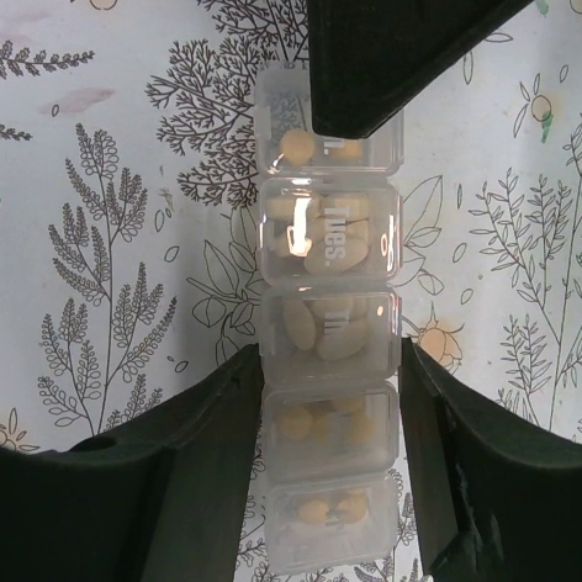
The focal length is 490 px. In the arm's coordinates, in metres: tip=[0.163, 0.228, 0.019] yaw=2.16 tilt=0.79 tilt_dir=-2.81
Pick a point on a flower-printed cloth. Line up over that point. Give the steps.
Flower-printed cloth: at (100, 276)
Where the gripper would land: (330, 353)
Offset right in the image ≈ -0.067 m
Offset up in the image ≈ 0.024 m
Image right, in the arm's axes = (cos(yaw), sin(yaw)) = (cos(2.16), sin(2.16)) = (-0.556, 0.831)
Image up, in the arm's axes = (-sin(yaw), cos(yaw)) = (-0.831, -0.556)
Move = offset right × image right + offset up × image up = -0.067 × (-0.556, 0.831) + 0.024 × (-0.831, -0.556) = (0.017, -0.069) m
New position = tip + move = (0.163, 0.228) + (0.017, -0.069) = (0.180, 0.159) m
Length of the move = √(0.017² + (-0.069)²) = 0.071 m
Lined up before moving (within 0.02 m)? 0.071 ≥ 0.02, so no
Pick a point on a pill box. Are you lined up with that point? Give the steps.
Pill box: at (291, 149)
Where the gripper would land: (330, 353)
Offset right in the image ≈ -0.013 m
Offset up in the image ≈ 0.060 m
Image right, in the arm's axes = (cos(yaw), sin(yaw)) = (cos(2.16), sin(2.16)) = (-0.556, 0.831)
Image up, in the arm's axes = (-sin(yaw), cos(yaw)) = (-0.831, -0.556)
Move = offset right × image right + offset up × image up = -0.013 × (-0.556, 0.831) + 0.060 × (-0.831, -0.556) = (-0.043, -0.044) m
New position = tip + move = (0.163, 0.228) + (-0.043, -0.044) = (0.120, 0.184) m
Length of the move = √((-0.043)² + (-0.044)²) = 0.062 m
Lined up (within 0.02 m)? 0.062 ≥ 0.02, so no
